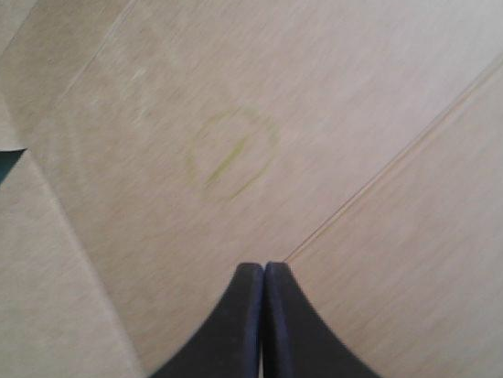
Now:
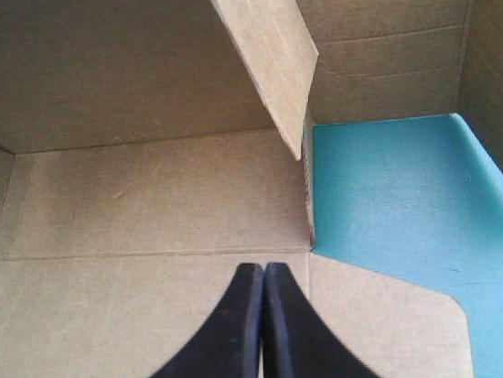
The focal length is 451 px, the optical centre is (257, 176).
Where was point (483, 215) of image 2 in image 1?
out of view
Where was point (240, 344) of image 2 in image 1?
on the gripper
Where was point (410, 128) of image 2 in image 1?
out of view
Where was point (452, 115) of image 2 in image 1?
out of view
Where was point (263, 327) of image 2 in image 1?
on the gripper
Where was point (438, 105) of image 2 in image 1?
out of view
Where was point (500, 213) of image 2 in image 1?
out of view
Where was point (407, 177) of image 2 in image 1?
out of view
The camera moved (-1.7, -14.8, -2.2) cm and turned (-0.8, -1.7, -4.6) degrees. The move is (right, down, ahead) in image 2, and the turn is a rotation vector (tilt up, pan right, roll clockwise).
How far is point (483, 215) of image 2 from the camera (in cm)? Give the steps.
Same point in image 1: out of view, so can't triangulate
Depth by eye ≈ 29.7 cm
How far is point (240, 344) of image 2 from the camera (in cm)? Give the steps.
Same point in image 1: it moves with the camera, so can't triangulate
Depth by eye ≈ 8.0 cm
